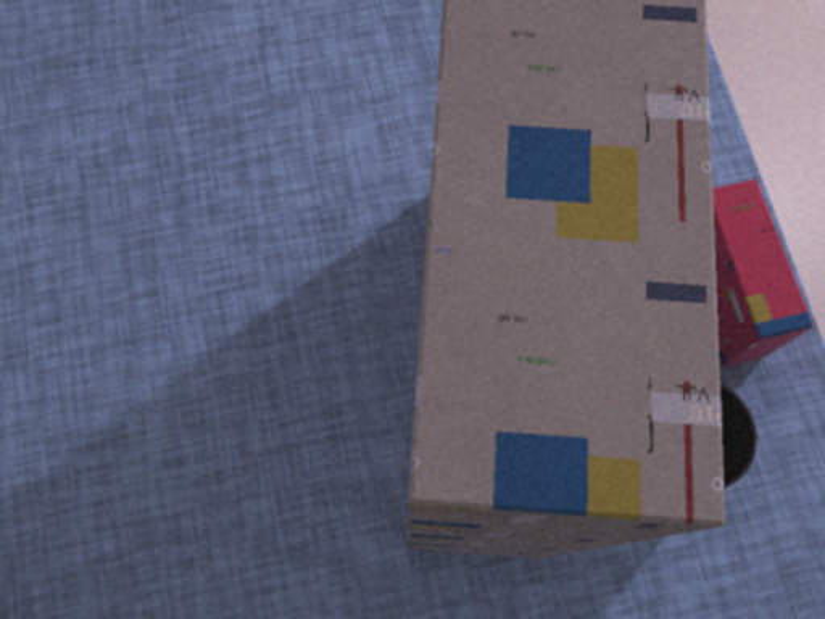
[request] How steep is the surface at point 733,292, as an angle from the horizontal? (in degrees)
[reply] 89 deg
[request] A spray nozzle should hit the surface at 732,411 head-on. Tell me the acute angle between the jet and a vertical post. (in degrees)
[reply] 89 deg
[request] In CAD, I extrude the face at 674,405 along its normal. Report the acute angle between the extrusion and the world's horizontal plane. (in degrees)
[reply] 90 deg
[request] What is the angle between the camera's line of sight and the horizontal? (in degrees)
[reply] 73 deg
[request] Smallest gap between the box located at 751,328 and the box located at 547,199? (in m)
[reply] 0.058m
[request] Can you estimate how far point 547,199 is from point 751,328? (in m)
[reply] 0.212m
